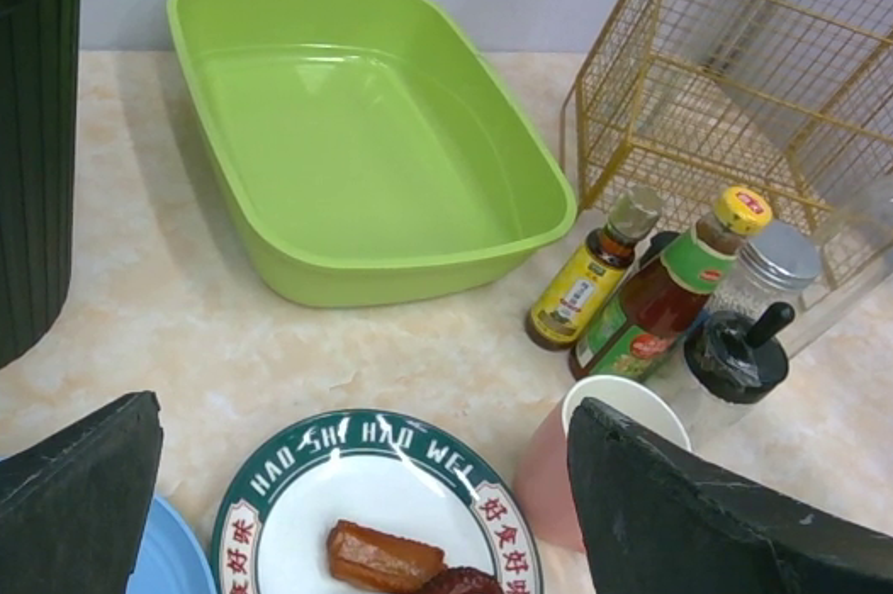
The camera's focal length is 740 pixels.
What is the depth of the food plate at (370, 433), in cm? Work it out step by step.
Real size ~ 19.9 cm
Opposite edges: (213, 568), (542, 568)
Apparent size = 542 - 213 = 329 px
Distance from the camera = focal length * real size / apparent size = 740 * 19.9 / 329 = 44.8 cm
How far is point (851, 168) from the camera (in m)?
0.716
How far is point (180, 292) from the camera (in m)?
0.536
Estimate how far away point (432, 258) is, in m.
0.508
